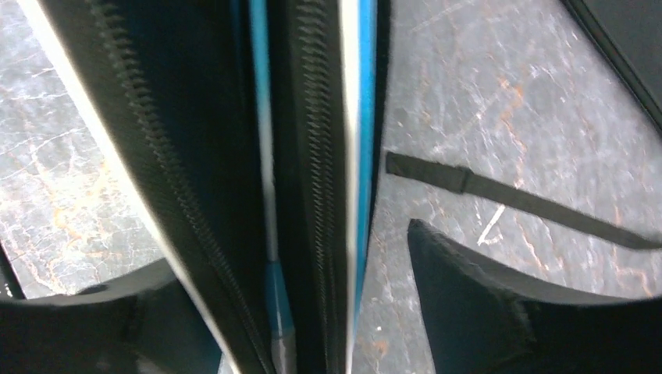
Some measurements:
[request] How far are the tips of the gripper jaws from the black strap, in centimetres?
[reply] 17.5
